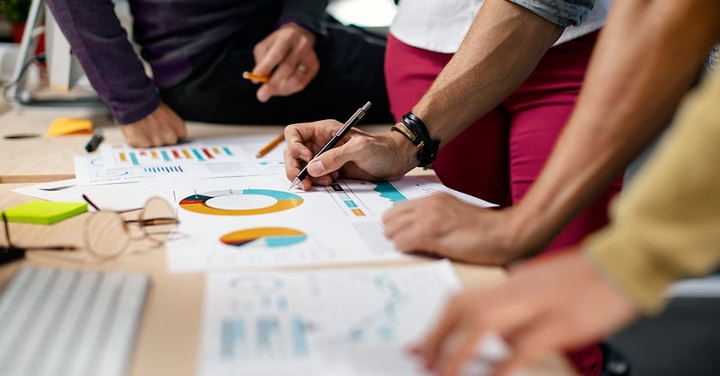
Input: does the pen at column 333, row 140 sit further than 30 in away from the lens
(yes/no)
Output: yes
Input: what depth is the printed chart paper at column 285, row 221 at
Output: 38.2 in
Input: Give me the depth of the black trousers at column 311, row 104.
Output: 57.5 in
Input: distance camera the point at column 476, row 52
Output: 44.6 in
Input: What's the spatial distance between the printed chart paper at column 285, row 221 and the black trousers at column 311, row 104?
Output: 20.2 in
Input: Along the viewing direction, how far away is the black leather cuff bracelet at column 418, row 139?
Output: 44.1 in
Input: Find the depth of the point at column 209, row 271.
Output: 34.0 in
